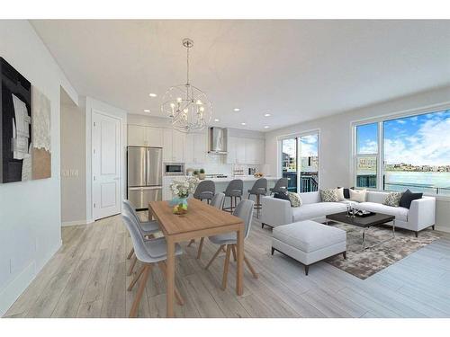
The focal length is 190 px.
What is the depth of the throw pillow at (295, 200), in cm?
372.1
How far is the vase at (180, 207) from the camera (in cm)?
216.2
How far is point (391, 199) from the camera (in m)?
3.768
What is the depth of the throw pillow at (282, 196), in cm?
365.0
